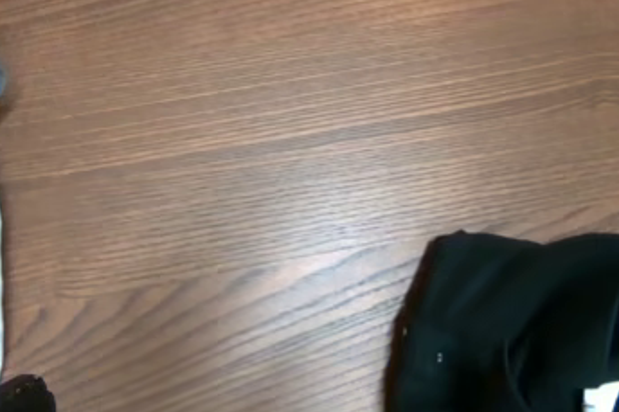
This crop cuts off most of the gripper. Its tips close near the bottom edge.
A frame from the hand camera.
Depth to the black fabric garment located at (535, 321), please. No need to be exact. The camera is 15 inches from the black fabric garment located at (535, 321).
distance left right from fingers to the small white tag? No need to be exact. Something like 6 inches right.
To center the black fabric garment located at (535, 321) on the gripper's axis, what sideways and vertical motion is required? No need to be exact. To center the black fabric garment located at (535, 321) on the tool axis, the gripper moves 5 inches right and 7 inches down.
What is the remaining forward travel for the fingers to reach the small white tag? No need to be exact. It's 7 inches.
